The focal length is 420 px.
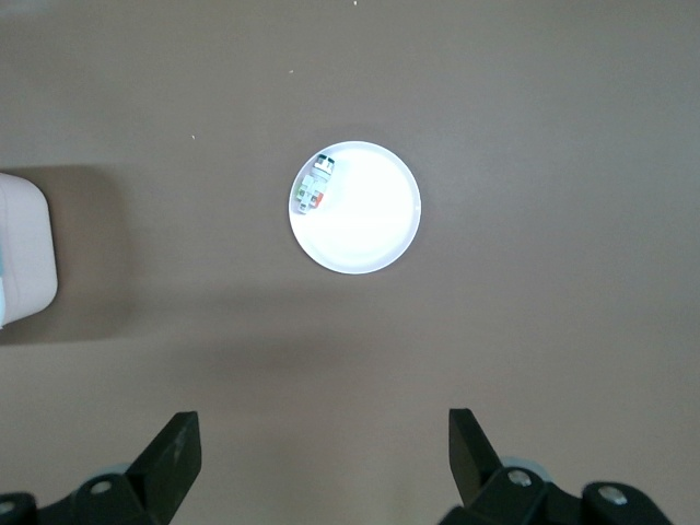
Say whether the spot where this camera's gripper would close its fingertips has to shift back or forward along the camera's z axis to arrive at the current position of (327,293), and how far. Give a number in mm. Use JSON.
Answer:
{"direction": "forward", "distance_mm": 460}

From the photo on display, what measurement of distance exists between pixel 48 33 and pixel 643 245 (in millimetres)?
904

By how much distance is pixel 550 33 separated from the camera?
1.919 ft

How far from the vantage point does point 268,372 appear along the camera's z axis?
0.635 meters

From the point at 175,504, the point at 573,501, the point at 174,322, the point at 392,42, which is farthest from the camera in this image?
the point at 174,322

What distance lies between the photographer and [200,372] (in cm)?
63.6

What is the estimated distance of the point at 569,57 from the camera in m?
0.588

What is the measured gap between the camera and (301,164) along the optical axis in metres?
0.606

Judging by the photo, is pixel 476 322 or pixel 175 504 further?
pixel 476 322

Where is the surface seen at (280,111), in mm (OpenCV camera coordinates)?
(-102, -218, 599)

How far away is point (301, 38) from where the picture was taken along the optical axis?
1.934 ft

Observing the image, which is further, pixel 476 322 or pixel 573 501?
pixel 476 322

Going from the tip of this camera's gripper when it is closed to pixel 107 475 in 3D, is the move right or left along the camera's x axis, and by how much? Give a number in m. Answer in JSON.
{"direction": "left", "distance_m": 0.053}

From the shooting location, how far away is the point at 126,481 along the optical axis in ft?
0.352

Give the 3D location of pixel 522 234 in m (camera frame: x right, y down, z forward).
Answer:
(0.246, -0.043, 0.612)

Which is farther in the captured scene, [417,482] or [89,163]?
[417,482]

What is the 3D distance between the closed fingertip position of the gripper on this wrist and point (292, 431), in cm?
52.4

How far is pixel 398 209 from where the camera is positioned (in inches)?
23.94

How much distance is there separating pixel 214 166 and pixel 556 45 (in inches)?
20.12

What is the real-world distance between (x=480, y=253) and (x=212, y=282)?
0.395 metres

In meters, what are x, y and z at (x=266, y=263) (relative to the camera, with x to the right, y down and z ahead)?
(-0.126, -0.002, 0.620)

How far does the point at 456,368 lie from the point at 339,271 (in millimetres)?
228

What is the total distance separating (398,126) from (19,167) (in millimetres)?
553

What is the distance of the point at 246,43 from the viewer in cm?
59.1

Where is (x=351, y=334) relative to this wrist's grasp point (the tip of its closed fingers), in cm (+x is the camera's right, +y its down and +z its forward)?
(1.0, 4.4, 46.5)

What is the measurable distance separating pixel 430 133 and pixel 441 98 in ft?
0.167

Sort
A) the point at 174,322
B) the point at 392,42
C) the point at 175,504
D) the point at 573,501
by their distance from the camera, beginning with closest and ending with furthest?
the point at 573,501, the point at 175,504, the point at 392,42, the point at 174,322
